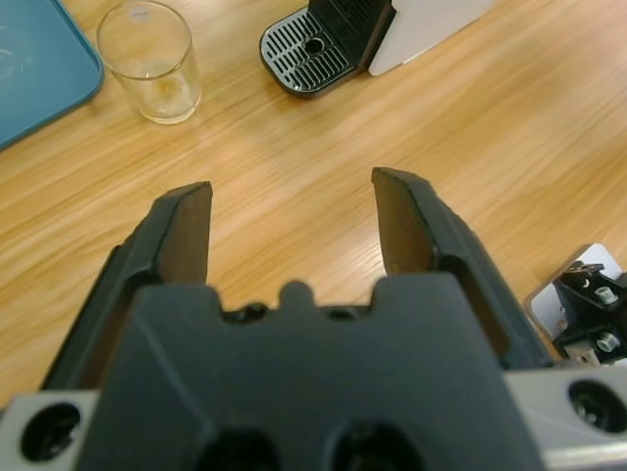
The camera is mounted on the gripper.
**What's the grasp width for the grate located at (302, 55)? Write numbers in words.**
Seven centimetres.

